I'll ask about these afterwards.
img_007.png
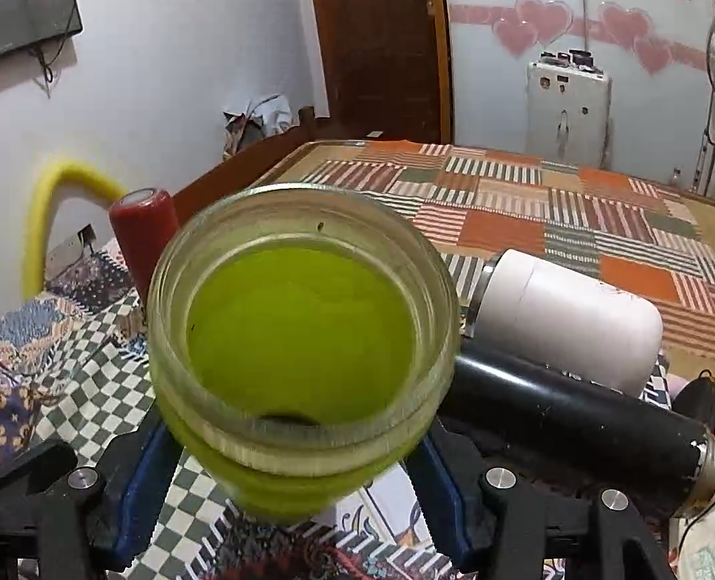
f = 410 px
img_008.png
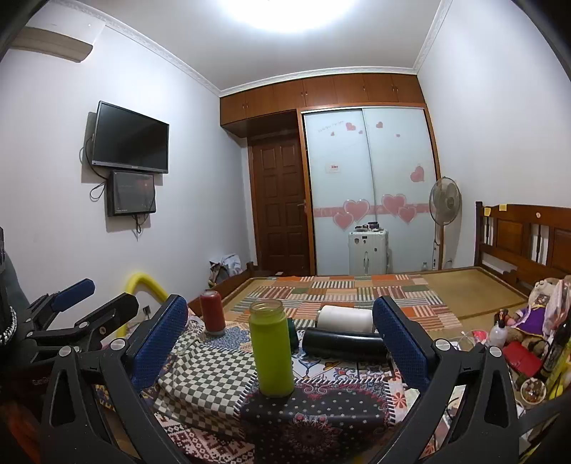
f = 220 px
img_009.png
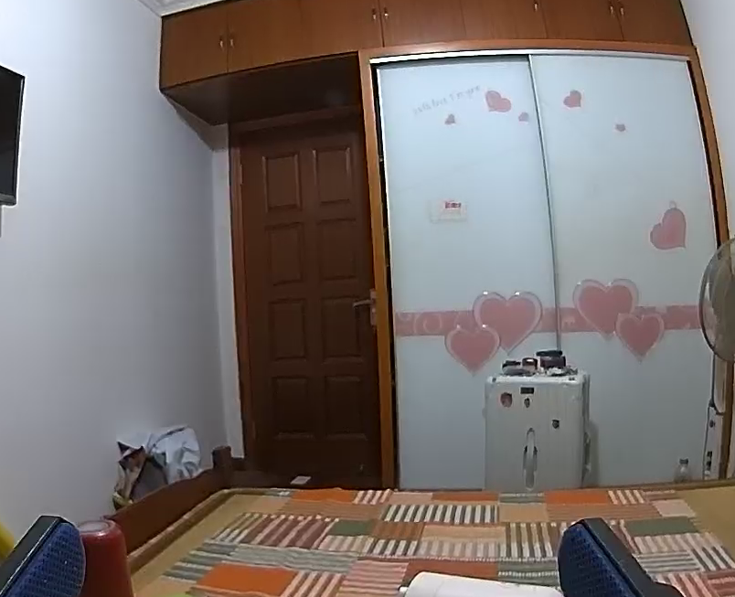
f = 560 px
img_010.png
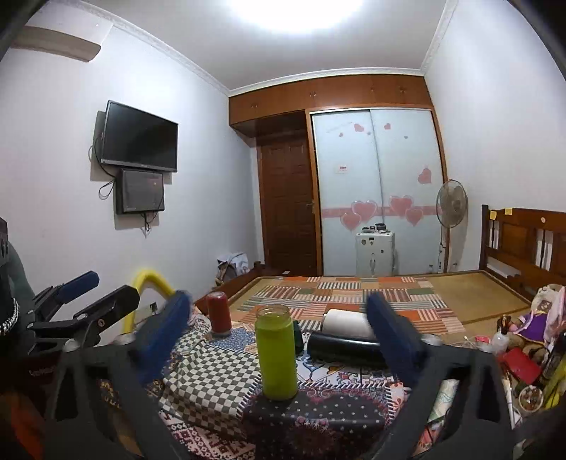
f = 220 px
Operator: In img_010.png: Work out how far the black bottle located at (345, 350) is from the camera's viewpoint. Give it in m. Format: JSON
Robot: {"answer_m": 0.391}
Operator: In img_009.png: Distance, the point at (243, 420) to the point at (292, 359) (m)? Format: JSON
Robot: {"answer_m": 0.460}
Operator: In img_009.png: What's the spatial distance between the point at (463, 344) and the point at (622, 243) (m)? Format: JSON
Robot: {"answer_m": 0.814}
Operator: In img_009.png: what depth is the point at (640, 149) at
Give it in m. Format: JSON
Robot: {"answer_m": 2.204}
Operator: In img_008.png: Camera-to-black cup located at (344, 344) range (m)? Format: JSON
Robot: {"answer_m": 0.399}
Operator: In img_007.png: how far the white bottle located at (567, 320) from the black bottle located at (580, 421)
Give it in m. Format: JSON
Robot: {"answer_m": 0.069}
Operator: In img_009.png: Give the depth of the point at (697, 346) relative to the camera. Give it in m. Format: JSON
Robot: {"answer_m": 2.126}
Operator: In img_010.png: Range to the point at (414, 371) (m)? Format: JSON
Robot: {"answer_m": 0.066}
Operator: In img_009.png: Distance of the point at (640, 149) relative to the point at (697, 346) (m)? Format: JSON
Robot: {"answer_m": 0.869}
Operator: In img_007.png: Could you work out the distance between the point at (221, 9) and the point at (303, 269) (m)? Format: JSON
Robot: {"answer_m": 2.173}
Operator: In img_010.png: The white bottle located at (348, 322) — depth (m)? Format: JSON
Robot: {"answer_m": 0.458}
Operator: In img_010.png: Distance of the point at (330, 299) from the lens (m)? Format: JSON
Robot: {"answer_m": 1.202}
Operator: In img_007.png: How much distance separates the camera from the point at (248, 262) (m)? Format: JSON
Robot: {"answer_m": 0.106}
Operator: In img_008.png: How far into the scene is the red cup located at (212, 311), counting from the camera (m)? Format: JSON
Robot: {"answer_m": 0.550}
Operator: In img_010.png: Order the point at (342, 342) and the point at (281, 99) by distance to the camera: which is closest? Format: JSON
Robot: {"answer": "point at (342, 342)"}
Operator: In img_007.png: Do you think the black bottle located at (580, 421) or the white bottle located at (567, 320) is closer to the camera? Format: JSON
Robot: {"answer": "black bottle"}
